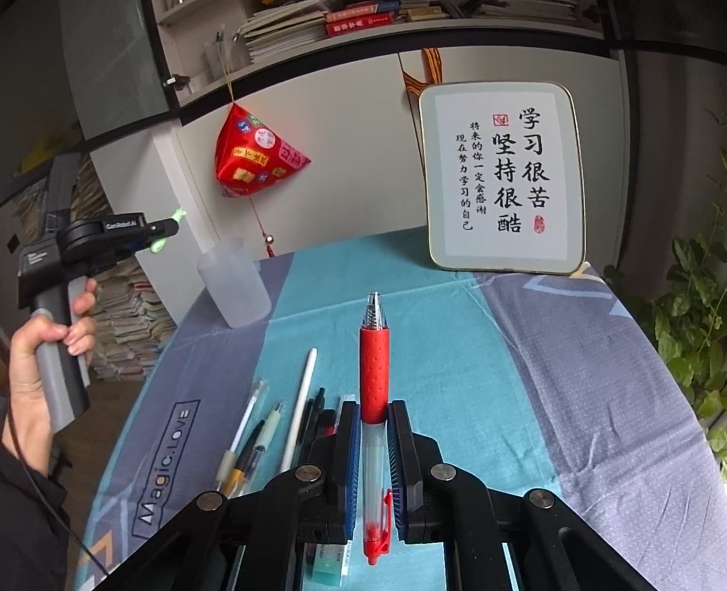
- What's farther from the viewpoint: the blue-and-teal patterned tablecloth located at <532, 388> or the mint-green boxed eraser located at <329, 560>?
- the blue-and-teal patterned tablecloth
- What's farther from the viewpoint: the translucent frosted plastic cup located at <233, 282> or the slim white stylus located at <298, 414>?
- the translucent frosted plastic cup
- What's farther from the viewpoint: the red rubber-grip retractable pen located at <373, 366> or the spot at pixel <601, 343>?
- the spot at pixel <601, 343>
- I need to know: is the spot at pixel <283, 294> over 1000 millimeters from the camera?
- nope
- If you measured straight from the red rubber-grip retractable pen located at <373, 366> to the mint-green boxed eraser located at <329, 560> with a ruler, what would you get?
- 0.141 meters
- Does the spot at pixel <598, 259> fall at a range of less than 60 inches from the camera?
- yep
